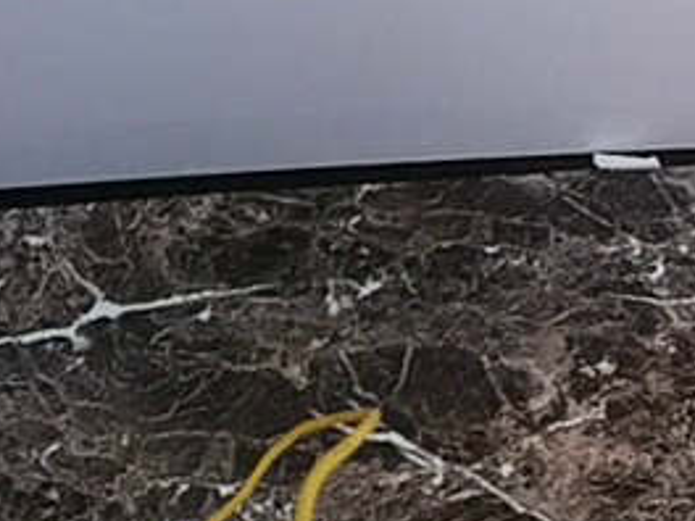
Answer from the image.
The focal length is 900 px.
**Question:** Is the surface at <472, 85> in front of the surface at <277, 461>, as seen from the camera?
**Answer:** nope

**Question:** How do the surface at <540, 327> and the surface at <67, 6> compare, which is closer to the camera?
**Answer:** The surface at <67, 6> is in front.

